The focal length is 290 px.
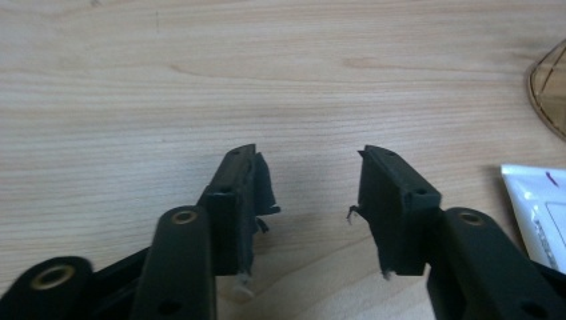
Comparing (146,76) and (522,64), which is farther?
(522,64)

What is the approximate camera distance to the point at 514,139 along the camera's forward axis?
0.514 feet

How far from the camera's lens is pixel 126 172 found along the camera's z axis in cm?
11.8

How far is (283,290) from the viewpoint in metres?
0.109

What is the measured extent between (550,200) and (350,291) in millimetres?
99

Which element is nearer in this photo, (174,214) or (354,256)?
(174,214)

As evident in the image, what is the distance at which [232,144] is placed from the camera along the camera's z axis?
0.130m

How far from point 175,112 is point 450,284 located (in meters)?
0.120

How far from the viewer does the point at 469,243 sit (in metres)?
0.060

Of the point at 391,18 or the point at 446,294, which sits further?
the point at 391,18

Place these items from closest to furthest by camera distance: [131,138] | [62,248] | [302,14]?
[62,248] → [131,138] → [302,14]

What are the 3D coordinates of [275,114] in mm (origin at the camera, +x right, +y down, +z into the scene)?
(-4, -22, 140)

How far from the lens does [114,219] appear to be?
110 mm

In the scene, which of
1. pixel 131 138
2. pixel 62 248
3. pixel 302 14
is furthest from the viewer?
pixel 302 14

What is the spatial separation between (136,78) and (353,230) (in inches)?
4.75

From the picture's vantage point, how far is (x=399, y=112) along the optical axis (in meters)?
0.152

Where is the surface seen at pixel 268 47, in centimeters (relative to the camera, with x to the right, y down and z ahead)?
(-0.8, -6.1, 15.6)

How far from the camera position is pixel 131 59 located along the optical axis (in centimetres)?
14.0

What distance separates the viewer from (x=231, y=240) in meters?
0.074

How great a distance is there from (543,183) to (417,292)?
0.082 metres

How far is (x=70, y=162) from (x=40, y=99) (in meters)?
0.034

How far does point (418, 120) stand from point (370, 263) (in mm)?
79

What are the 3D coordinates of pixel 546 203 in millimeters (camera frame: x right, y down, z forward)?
(116, 19, 127)
